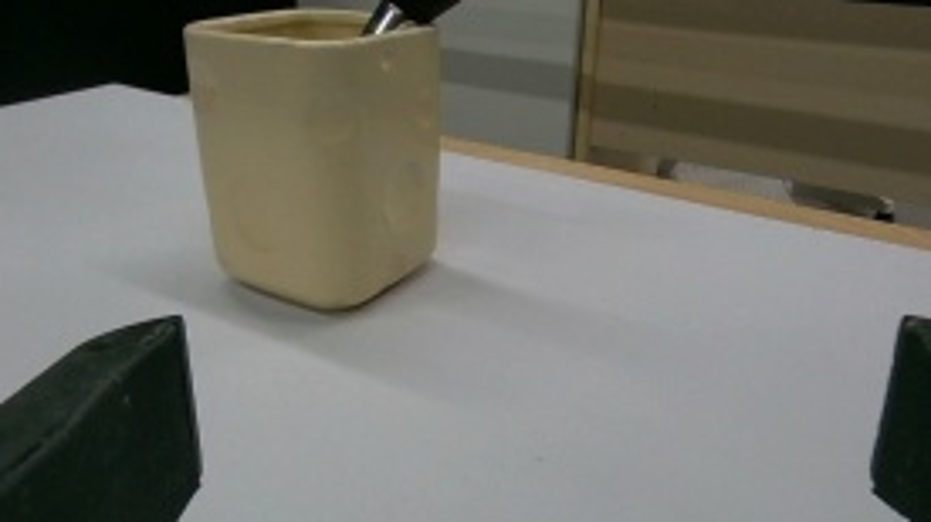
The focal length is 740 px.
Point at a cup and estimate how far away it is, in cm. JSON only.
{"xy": [316, 154], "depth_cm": 26.9}
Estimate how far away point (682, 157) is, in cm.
150.2
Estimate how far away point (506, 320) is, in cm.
30.9
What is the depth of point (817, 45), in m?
1.280
